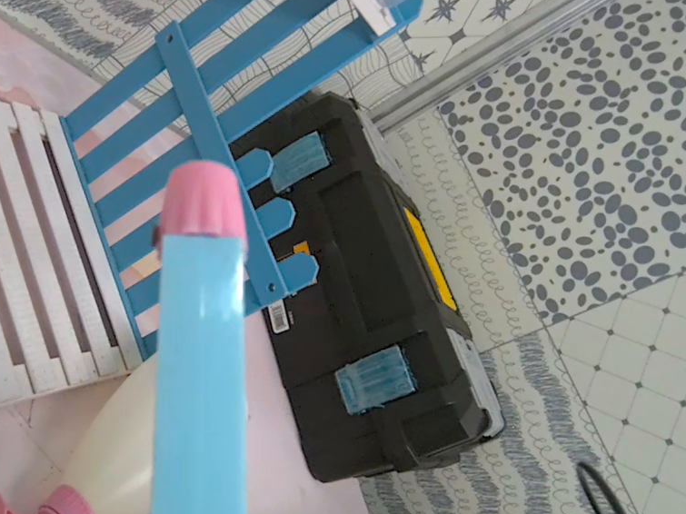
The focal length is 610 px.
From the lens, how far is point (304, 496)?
636mm

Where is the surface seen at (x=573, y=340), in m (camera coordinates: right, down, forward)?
(0.254, 0.092, 0.801)

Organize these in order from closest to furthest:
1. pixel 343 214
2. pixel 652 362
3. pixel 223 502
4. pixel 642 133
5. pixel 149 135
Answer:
pixel 223 502
pixel 149 135
pixel 343 214
pixel 652 362
pixel 642 133

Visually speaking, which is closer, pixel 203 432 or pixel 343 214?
pixel 203 432

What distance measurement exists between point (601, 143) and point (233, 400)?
0.823 metres

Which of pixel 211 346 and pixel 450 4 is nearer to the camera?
pixel 211 346

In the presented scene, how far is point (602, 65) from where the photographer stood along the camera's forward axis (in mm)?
857

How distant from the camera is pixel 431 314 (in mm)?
663

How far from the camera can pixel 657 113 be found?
0.821 metres

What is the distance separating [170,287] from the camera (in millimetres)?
94

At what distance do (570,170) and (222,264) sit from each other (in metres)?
0.803

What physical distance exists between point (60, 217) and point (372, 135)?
0.454 meters

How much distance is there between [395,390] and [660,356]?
12.21 inches

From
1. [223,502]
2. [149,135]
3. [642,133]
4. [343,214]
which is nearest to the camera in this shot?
[223,502]

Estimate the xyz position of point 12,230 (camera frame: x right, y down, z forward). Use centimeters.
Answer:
(-22.7, -1.7, 37.9)

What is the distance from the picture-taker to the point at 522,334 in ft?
2.697

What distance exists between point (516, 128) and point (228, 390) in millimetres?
843

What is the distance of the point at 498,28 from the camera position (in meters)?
0.883

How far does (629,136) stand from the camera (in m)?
0.827

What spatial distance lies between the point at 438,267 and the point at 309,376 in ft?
0.731

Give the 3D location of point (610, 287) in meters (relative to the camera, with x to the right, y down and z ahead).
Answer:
(0.290, 0.034, 0.800)

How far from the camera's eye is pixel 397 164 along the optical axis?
34.07 inches

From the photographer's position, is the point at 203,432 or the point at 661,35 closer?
the point at 203,432
